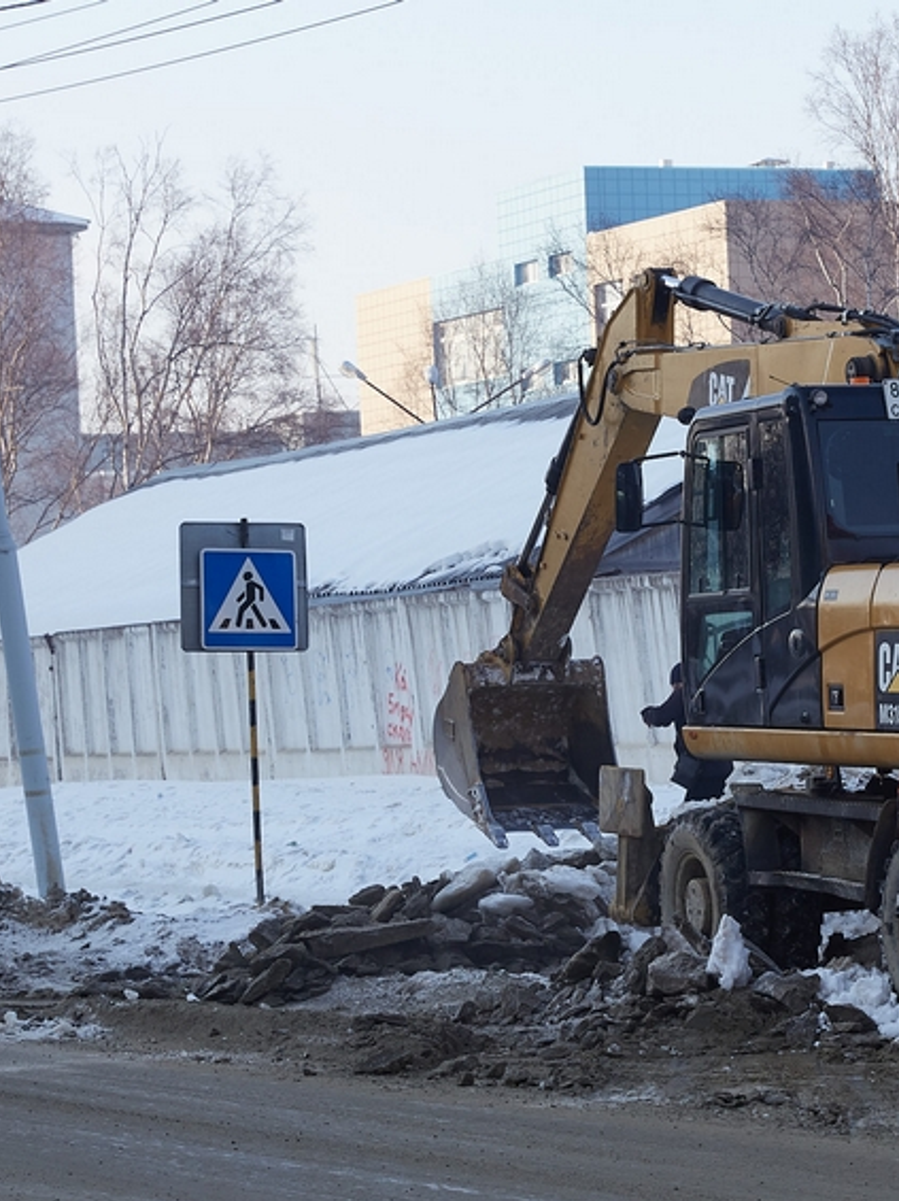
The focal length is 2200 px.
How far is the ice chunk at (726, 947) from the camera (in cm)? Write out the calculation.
Edge pixels: (724, 914), (734, 989)
Physical size ≈ 38.9 cm
Size in the image = √((734 − 724)² + (989 − 914)²) = 76 px
Distance = focal length × physical size ÷ size in the image = 2200 × 38.9 ÷ 76 = 1126.1 cm
